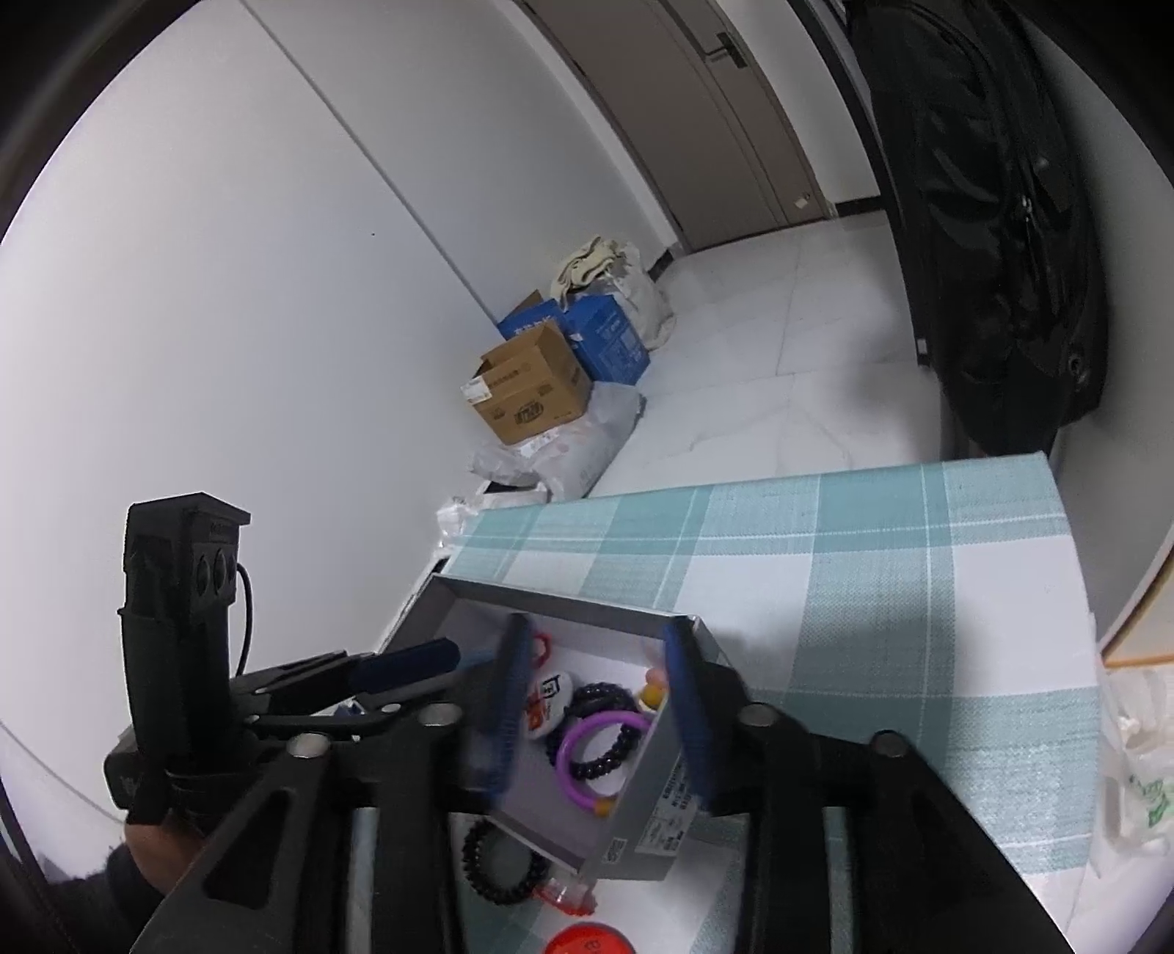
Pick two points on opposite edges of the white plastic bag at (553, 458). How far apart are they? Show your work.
Actual span ~ 40.6 cm
Edges: (507, 484), (639, 412)
Span in pixels = sqrt((639 - 507)**2 + (484 - 412)**2) = 150 px
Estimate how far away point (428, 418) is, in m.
1.125
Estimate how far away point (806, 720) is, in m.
0.158
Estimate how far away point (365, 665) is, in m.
0.191
